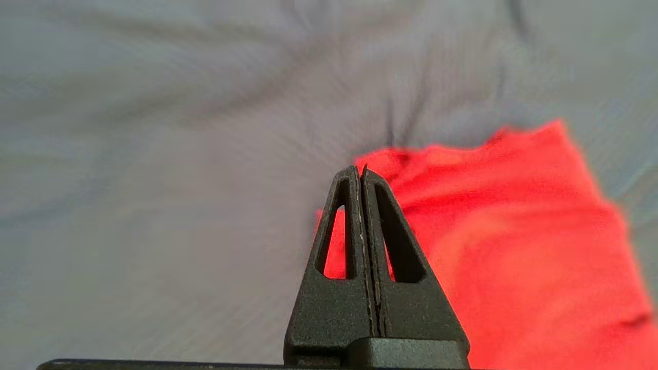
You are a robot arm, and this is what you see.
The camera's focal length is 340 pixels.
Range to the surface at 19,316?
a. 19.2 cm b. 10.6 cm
a. 19.2 cm
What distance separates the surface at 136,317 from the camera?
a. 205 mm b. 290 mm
a. 205 mm
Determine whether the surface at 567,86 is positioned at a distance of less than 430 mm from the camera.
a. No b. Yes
b. Yes
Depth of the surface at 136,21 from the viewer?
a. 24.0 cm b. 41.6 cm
a. 24.0 cm
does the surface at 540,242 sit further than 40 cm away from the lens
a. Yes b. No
b. No
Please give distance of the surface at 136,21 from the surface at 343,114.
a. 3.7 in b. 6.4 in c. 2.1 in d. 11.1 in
b. 6.4 in
